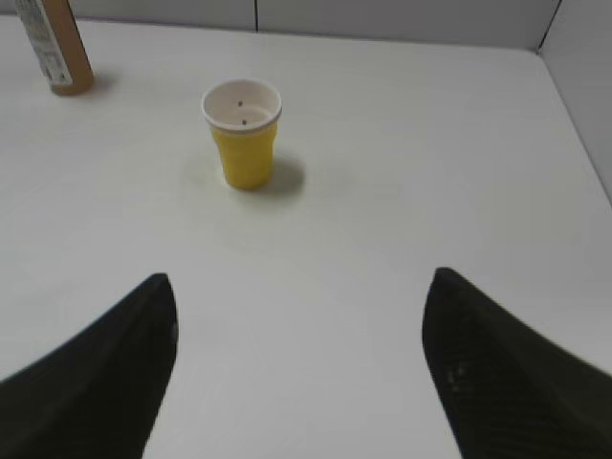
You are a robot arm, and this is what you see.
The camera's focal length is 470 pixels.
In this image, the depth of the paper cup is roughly 40.8 centimeters.
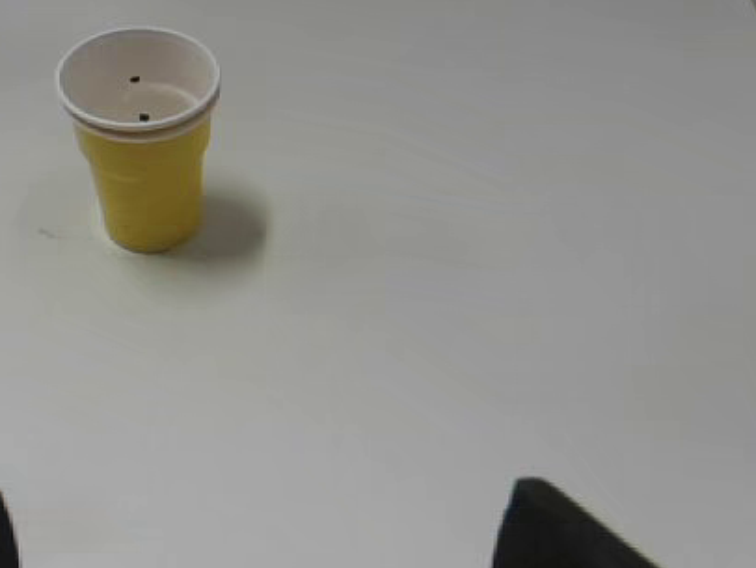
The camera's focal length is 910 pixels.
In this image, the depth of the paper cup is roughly 38.1 centimeters.
